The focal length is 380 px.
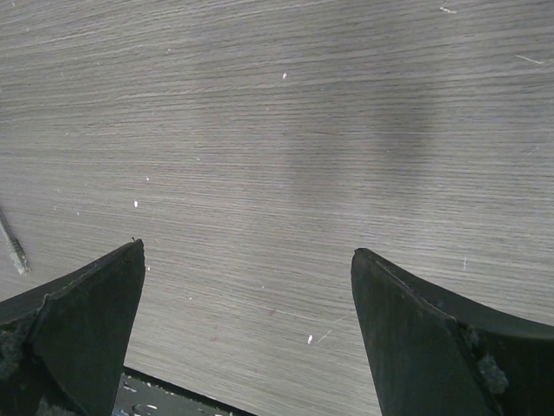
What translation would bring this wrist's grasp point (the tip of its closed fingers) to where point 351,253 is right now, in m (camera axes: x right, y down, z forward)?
(0.064, 0.014, 0.112)

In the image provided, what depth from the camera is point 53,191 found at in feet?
1.20

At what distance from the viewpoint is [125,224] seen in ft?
1.11

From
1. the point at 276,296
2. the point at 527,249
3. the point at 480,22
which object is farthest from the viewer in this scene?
the point at 276,296

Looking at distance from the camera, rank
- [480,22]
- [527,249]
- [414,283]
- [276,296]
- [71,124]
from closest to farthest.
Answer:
[414,283], [480,22], [527,249], [276,296], [71,124]

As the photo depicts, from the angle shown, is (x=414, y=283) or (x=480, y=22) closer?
(x=414, y=283)

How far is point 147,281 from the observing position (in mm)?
347

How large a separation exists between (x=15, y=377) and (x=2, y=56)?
391 mm

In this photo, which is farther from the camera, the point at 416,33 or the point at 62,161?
the point at 62,161

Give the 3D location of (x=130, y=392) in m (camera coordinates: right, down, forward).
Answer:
(-0.165, 0.207, 0.406)

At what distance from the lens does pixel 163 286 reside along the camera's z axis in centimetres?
34.0

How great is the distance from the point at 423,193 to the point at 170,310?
0.24 meters

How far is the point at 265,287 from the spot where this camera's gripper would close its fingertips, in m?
0.15

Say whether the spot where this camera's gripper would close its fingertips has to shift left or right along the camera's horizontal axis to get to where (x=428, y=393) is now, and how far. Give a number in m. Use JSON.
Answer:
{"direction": "right", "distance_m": 0.047}

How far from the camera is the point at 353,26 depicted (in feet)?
0.72

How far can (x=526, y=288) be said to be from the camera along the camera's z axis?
22.5 cm

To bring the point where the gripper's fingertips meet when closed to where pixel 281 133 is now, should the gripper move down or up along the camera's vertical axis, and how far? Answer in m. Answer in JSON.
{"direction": "up", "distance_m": 0.068}

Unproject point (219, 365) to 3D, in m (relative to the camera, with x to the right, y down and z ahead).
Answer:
(-0.053, 0.145, 0.341)

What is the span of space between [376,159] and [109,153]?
0.745 feet

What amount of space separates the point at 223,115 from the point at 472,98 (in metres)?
0.16

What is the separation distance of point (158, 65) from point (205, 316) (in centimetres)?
21.3

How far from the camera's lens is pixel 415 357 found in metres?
0.09

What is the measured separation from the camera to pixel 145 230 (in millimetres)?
329

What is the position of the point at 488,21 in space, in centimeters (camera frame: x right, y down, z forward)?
(10.7, -9.5, 19.6)

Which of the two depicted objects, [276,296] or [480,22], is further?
[276,296]

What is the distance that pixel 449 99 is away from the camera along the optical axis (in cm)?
21.3

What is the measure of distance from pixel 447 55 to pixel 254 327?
237 mm
